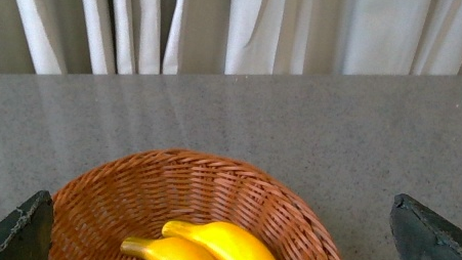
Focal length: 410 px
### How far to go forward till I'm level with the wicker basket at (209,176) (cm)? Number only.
21.7

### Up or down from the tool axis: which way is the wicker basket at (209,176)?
down

